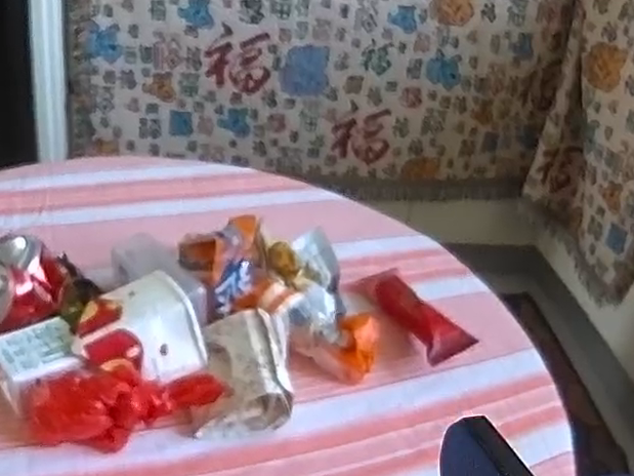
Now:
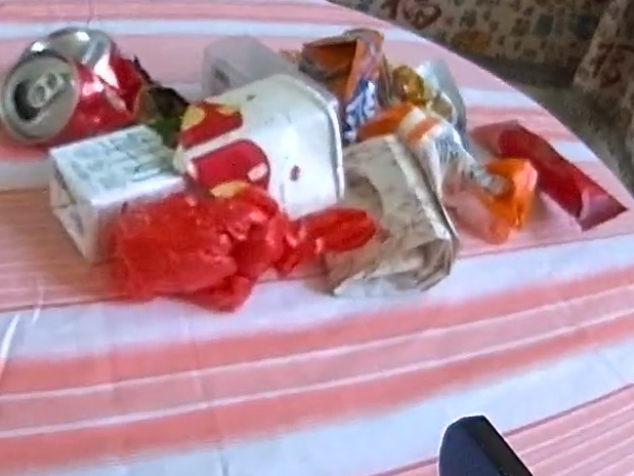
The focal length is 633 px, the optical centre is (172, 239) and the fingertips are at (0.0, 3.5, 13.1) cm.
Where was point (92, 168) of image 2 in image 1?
[17, 353]
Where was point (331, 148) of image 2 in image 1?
[191, 329]
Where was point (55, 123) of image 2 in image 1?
out of view
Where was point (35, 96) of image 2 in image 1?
out of view
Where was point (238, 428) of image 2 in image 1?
out of view
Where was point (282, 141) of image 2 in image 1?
[151, 328]
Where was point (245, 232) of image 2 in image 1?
[114, 399]
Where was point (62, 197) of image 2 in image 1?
[0, 372]
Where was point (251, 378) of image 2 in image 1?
out of view
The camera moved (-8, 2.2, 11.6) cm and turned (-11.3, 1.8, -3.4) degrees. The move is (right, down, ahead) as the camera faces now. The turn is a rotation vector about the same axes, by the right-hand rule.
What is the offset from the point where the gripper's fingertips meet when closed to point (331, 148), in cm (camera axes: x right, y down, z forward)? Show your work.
Match in image 1: (191, 329)
Lens distortion: small
With the camera's turn undone = (191, 329) rotated by (11.3, -1.8, 3.4) degrees = (169, 204)
Disparity in x = 169 - 331 = -162 px
Pixels from centre = 169 - 172 = -3 px
Depth = (focal length * move right - pixels from centre * move ahead) / disparity = (633 * (-8) - (-3) * 11.6) / (-162) = (-5064 - (-34.8)) / (-162) = -5029.2 / (-162) = 31.0 cm
Right of the camera: about 8.0 cm
Down from the camera: about -4.6 cm
From the fingertips = (right, down, depth) - fingertips = (8.0, -4.6, 31.0) - (0.0, 3.5, 13.1) = (8.0, -8.1, 17.9) cm
If I closed now, would that point be between the fingertips? no
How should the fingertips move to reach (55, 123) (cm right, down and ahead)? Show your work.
Match in image 1: out of view, so can't triangulate
Depth by eye: about 34.4 cm
Right of the camera: about -6.5 cm
Down from the camera: about -6.4 cm
From the fingertips = (right, down, depth) - fingertips = (-6.5, -6.4, 34.4) - (0.0, 3.5, 13.1) = (-6.5, -9.9, 21.3) cm
If I closed now, would that point be between the fingertips? no
